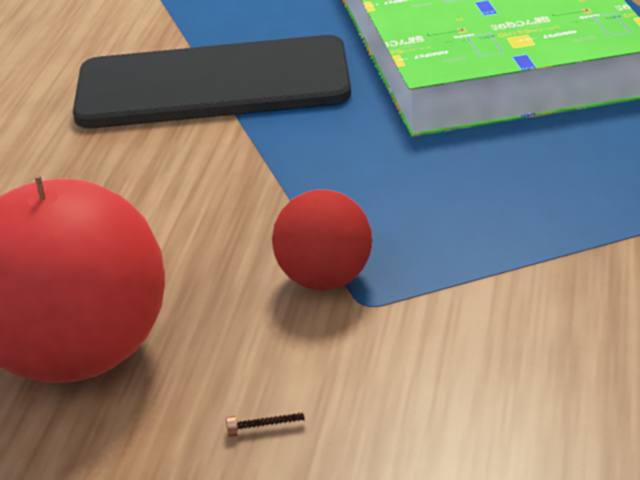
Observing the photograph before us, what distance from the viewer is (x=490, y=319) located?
1.971 ft

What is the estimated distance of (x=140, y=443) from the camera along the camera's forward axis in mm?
553

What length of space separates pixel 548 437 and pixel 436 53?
265mm

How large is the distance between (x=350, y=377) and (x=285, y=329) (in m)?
0.043

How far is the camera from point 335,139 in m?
0.732

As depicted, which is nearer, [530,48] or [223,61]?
[530,48]

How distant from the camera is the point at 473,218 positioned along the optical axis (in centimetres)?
66.3

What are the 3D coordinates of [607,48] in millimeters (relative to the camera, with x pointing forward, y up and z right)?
(732, 96, 145)

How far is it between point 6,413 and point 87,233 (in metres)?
0.084

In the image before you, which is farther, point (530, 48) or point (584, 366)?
point (530, 48)

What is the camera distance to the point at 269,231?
66.8 centimetres

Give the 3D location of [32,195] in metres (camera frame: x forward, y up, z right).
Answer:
(0.562, 0.017, -0.111)

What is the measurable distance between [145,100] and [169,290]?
0.163 meters

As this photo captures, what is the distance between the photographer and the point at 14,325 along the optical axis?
0.544 meters

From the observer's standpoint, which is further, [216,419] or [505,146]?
[505,146]

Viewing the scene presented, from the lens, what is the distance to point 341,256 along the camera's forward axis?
1.971 ft

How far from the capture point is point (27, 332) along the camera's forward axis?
1.784 ft
